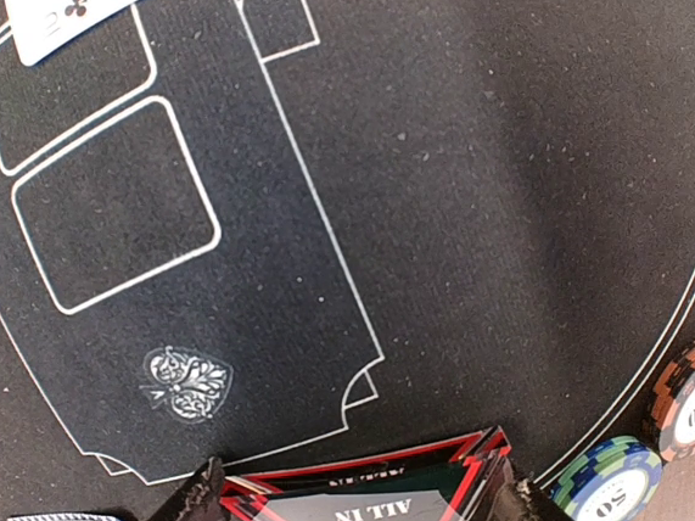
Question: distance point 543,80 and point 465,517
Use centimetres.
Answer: Point 543,80 and point 465,517 are 10.3 centimetres apart.

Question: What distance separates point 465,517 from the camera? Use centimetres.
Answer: The z-distance from the camera to point 465,517 is 8.5 centimetres.

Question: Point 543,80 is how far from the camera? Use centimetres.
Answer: Point 543,80 lies at roughly 7.5 centimetres from the camera.

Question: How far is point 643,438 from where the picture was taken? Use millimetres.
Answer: The depth of point 643,438 is 97 millimetres.

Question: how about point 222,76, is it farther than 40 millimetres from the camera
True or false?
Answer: True.

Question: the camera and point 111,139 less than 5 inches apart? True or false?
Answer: True.

